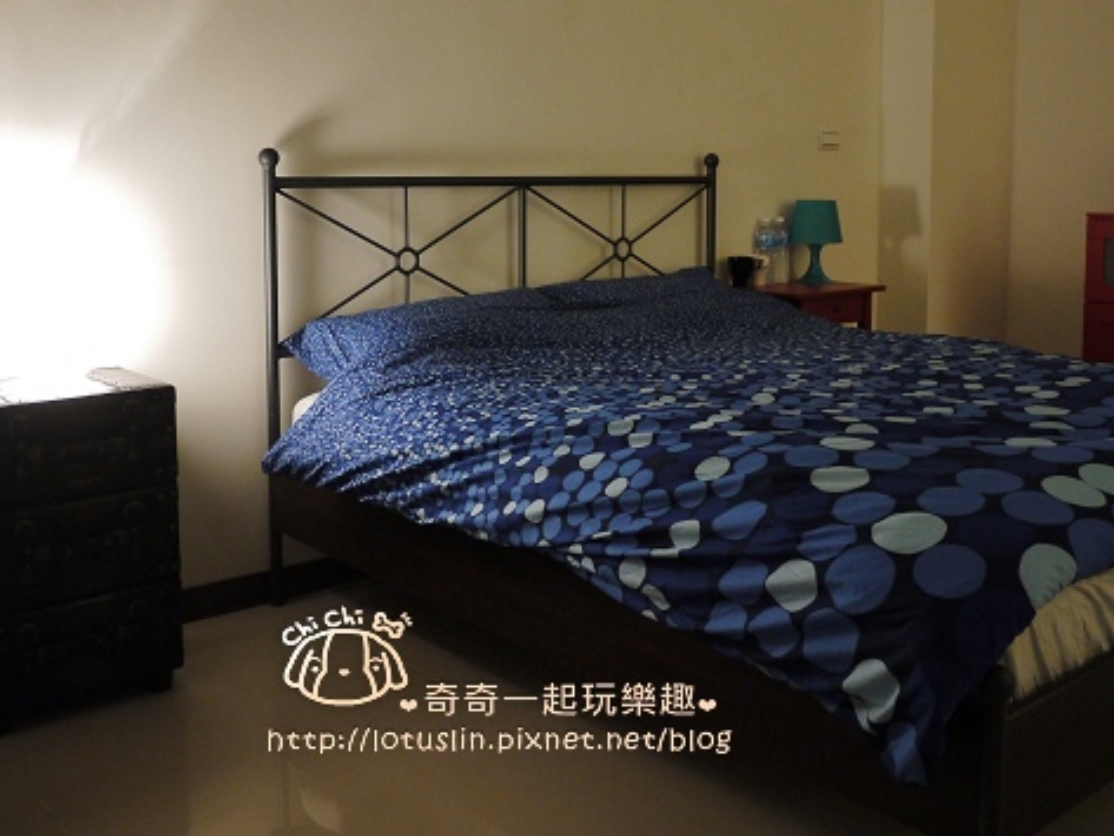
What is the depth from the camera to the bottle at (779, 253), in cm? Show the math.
Edge pixels: (781, 216), (779, 283)
Real span across the line of sight ≈ 23.7 cm
Span in the image = sqrt((781 - 779)^2 + (283 - 216)^2) = 67 px
Focal length ≈ 1220 px
Depth = focal length * real span / span in the image = 1220 * 23.7 / 67 = 431.6 cm
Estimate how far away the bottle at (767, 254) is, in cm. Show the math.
Edge pixels: (764, 218), (771, 283)
Real span across the line of sight ≈ 22.5 cm
Span in the image = sqrt((771 - 764)^2 + (283 - 218)^2) = 65 px
Depth = focal length * real span / span in the image = 1220 * 22.5 / 65 = 422.3 cm
